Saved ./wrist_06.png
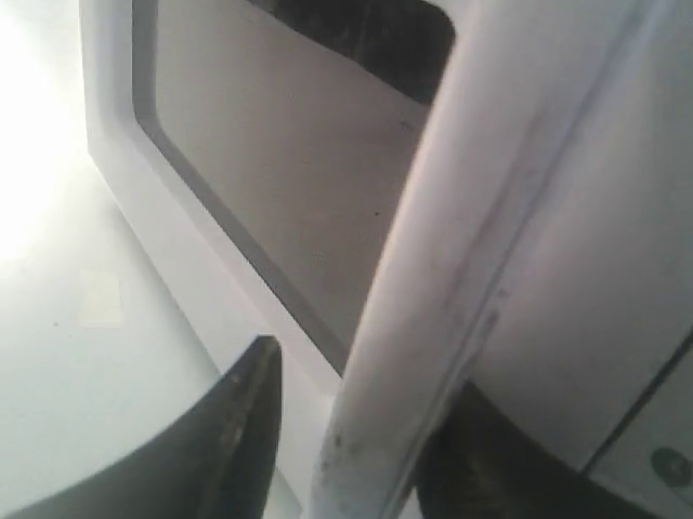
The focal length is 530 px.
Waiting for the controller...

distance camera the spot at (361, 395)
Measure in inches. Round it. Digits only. 4
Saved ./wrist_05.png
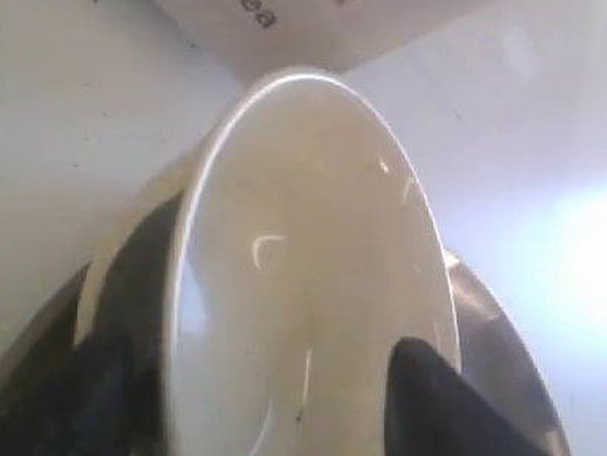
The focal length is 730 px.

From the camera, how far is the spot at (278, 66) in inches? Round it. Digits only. 8
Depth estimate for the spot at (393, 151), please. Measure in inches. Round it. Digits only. 8
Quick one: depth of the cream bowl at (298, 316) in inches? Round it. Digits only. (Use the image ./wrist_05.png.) 8
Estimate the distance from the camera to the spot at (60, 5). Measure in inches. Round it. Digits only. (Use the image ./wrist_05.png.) 8
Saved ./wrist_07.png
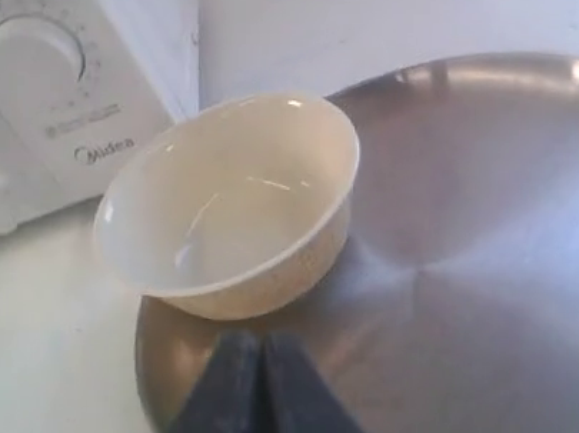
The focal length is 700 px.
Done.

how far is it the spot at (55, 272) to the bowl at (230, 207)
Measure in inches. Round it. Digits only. 5
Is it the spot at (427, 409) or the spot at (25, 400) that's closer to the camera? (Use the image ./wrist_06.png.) spot at (427, 409)
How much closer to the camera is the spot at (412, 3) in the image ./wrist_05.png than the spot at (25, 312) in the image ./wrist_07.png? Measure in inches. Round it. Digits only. 8
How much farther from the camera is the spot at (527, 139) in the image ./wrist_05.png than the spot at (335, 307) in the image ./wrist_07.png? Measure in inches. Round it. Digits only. 2
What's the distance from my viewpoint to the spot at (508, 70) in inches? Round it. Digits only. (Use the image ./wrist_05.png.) 15
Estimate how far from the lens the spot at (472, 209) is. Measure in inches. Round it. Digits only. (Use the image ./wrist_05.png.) 13
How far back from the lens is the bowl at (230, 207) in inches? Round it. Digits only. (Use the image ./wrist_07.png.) 15
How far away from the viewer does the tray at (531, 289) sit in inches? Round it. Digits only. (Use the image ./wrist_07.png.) 11
